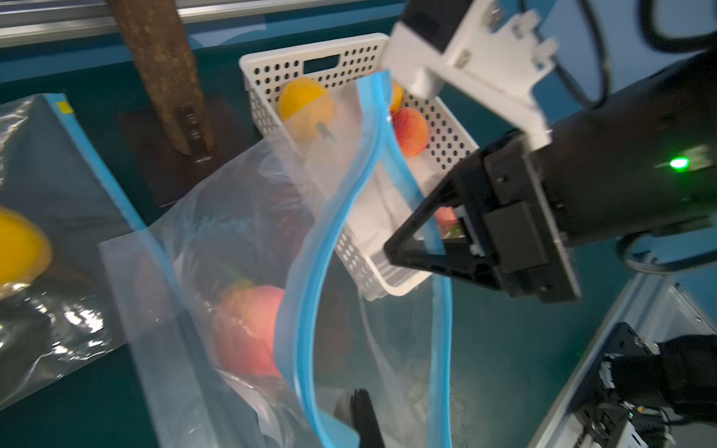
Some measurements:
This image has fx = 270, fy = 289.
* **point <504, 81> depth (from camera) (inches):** 4.7
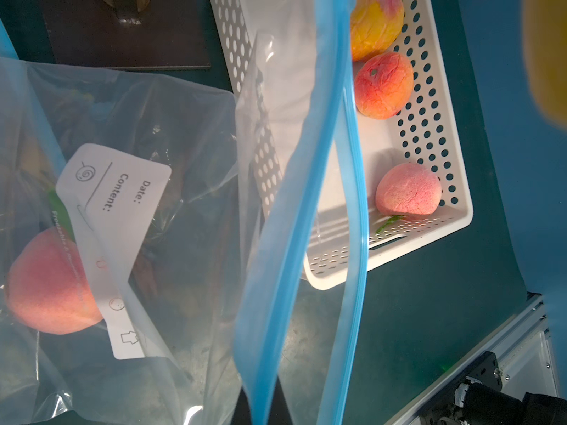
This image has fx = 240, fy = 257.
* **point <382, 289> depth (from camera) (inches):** 13.8
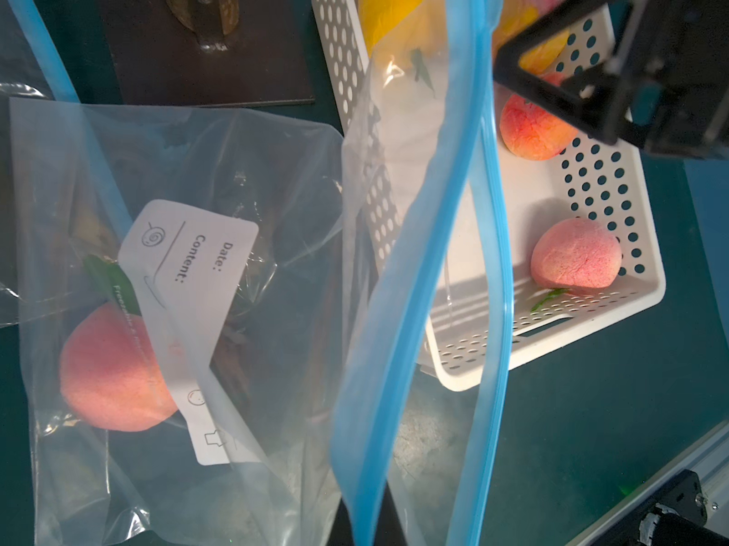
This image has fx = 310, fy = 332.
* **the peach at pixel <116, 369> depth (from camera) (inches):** 7.7
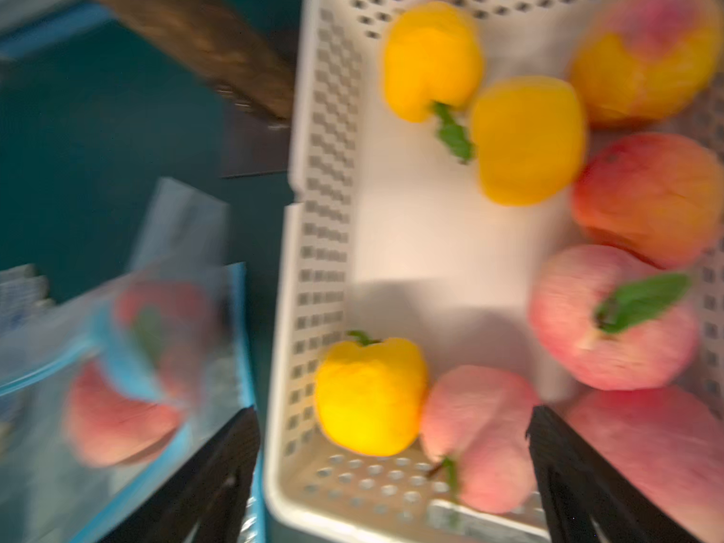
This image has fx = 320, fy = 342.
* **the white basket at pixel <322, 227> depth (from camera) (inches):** 9.2
